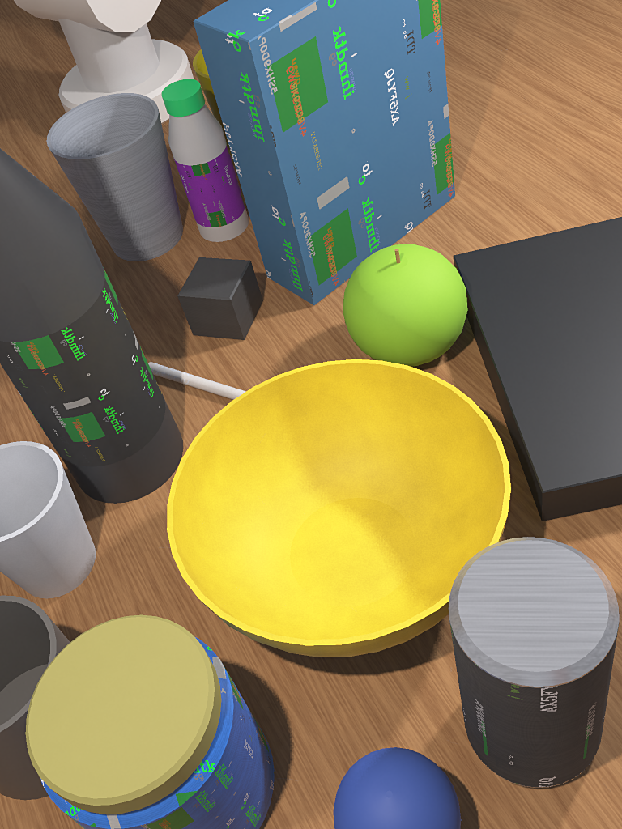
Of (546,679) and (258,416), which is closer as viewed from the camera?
(546,679)

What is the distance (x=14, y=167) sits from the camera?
1.446 ft

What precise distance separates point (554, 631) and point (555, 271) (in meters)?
0.325

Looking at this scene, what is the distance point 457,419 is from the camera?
20.19 inches

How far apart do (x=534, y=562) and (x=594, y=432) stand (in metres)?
0.173

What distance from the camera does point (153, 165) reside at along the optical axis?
0.690 metres

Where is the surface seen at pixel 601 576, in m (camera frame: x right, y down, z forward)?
(0.116, 0.065, 0.358)

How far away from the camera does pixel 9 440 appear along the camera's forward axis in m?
0.642

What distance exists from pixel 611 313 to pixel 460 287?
0.097 metres

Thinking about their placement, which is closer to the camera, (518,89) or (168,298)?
(168,298)

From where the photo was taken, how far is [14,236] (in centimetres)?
43.9

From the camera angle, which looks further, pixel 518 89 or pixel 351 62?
pixel 518 89

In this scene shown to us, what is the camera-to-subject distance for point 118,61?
33.65 inches

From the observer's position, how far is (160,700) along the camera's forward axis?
1.223 ft

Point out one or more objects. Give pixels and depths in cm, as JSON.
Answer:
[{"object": "bowl", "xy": [338, 506], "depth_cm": 54.7}, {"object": "cup", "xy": [50, 537], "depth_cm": 50.2}]

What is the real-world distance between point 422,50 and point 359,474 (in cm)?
29.9

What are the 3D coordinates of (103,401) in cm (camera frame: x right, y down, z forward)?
(-12.0, -0.8, 51.9)

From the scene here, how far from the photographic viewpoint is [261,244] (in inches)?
26.66
